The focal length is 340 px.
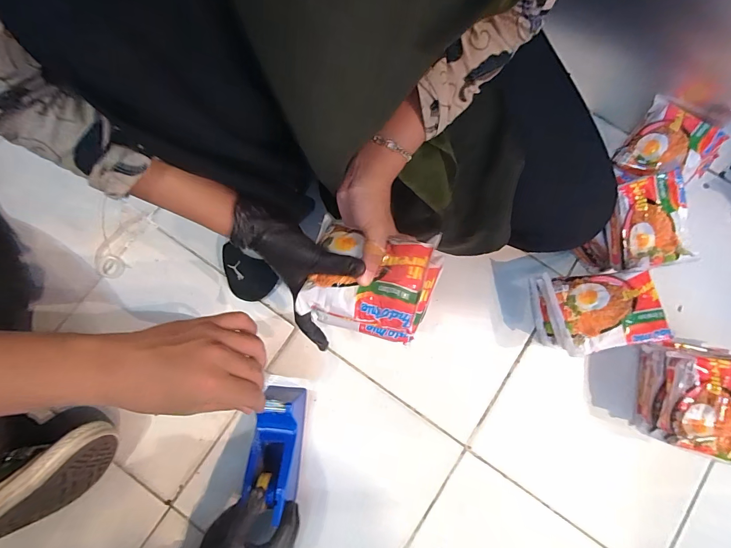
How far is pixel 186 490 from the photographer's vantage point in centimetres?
48.9

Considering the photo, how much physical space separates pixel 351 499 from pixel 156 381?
1.132 feet

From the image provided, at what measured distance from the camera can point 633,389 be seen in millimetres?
502

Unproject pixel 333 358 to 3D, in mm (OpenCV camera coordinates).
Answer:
(-48, 127, 519)

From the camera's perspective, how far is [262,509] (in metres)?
0.414

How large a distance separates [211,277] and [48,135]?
31.2cm

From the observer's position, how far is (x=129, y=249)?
21.89 inches

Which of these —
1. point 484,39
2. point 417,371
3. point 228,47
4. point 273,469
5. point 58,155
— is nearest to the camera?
point 228,47

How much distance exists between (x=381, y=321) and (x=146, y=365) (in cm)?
20.6

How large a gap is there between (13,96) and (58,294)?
40.4 cm

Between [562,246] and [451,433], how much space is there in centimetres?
30.4

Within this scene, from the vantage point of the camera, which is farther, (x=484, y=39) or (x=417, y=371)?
(x=417, y=371)

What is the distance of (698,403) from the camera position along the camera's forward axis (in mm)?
417

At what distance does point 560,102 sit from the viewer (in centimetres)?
42.1

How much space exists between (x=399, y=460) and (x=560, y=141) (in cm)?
48.1

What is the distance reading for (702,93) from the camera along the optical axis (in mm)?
514

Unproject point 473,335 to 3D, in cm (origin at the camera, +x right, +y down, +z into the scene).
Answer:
(16.3, 9.2, 52.1)

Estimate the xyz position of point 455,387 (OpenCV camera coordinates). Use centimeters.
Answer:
(13.3, 16.8, 51.0)

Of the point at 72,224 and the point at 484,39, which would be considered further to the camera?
the point at 72,224

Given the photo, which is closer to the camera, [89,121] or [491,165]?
[89,121]

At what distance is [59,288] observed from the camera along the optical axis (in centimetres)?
54.0

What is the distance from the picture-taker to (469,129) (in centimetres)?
39.6

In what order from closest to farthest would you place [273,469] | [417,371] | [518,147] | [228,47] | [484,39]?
1. [228,47]
2. [484,39]
3. [518,147]
4. [273,469]
5. [417,371]
